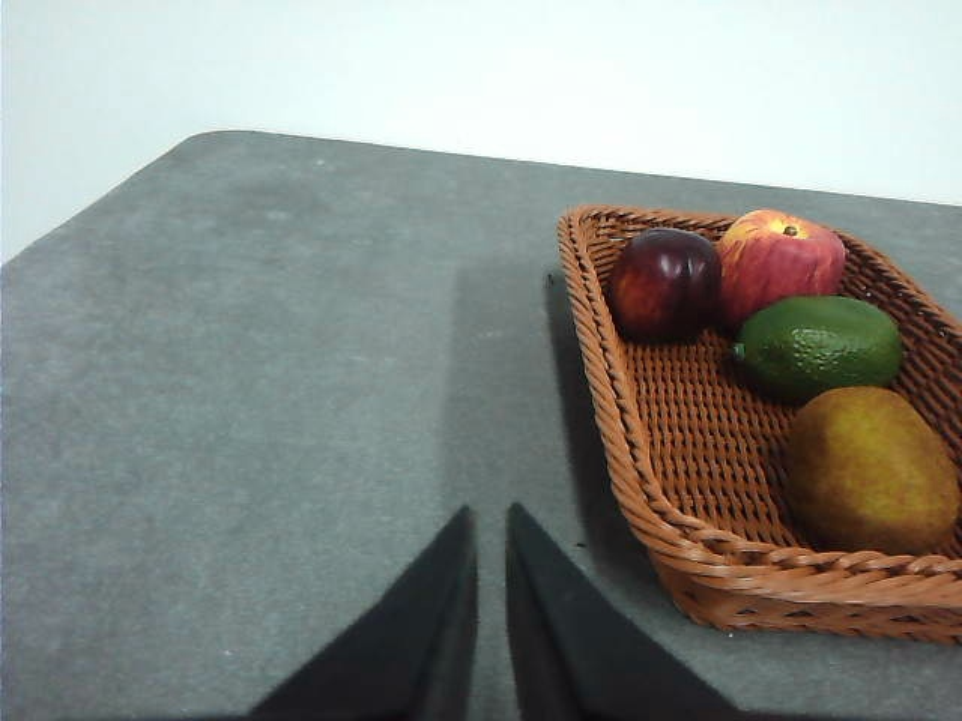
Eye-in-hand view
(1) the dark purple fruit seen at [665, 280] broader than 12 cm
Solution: No.
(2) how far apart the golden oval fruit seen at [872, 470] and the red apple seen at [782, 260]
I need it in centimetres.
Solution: 15 cm.
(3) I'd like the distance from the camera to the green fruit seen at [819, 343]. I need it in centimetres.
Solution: 33 cm.
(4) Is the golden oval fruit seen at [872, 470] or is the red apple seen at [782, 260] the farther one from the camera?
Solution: The red apple.
